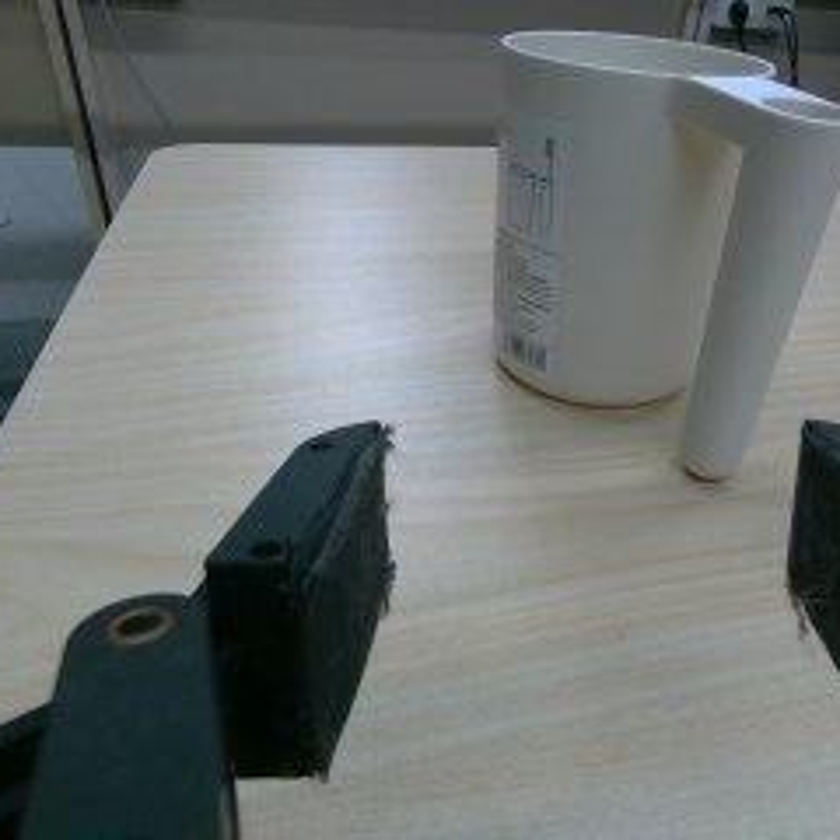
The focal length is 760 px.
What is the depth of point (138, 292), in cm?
28.2
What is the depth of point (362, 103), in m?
1.508
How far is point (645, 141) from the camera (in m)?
0.188
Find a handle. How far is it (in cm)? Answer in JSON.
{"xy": [792, 131], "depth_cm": 15.3}
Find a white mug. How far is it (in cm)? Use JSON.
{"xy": [673, 162], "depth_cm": 19.1}
